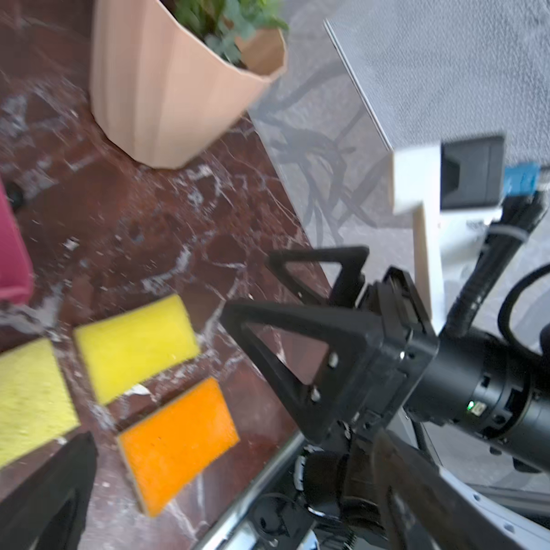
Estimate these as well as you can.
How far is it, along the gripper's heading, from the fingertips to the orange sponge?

about 13.8 cm

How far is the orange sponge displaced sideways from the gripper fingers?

left: 5.6 cm

